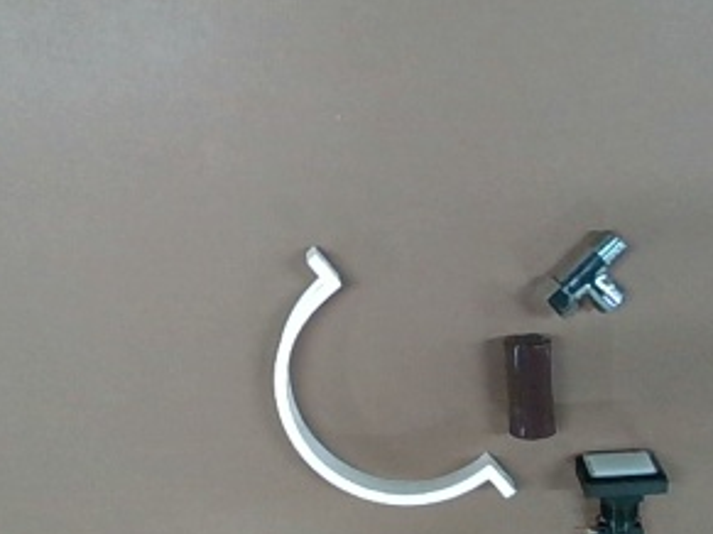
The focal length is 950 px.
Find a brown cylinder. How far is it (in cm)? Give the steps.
Location: (528, 353)
Edge pixels: (527, 333), (532, 439)
Span in the image = sqrt((532 - 527)**2 + (439 - 333)**2) = 106 px
Actual span ~ 6.6 cm
Distance from the camera = focal length * actual span / span in the image = 950 * 6.6 / 106 = 59.2 cm
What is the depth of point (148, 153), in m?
0.600
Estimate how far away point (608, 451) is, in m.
0.612
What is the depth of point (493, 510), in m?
0.625
